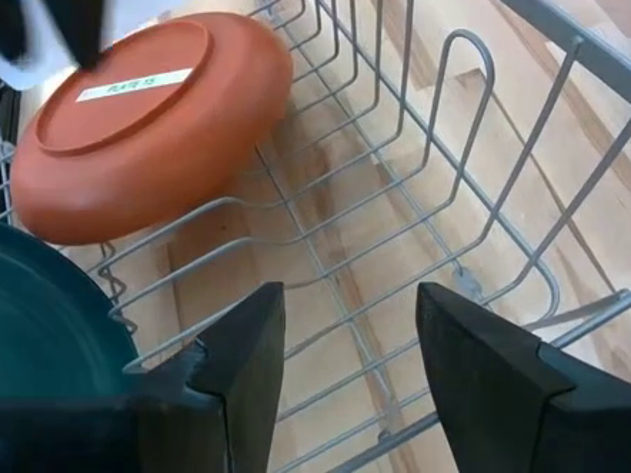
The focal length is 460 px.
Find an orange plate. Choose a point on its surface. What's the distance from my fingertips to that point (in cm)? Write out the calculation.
Where the fingertips would meet: pixel (353, 301), depth ≈ 11.0 cm
Orange plate: pixel (146, 129), depth ≈ 22.0 cm
Forward = object depth − fingertip depth = 22.0 − 11.0 = 11.0 cm
Right of the fingertips ≈ -8.9 cm
Down from the fingertips ≈ -6.2 cm
Straight-line distance = √(forward² + right² + down²) = √(11.0² + (-8.9)² + (-6.2)²) = 15.4 cm
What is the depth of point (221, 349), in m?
0.07
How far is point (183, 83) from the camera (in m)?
0.22
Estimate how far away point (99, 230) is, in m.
0.23
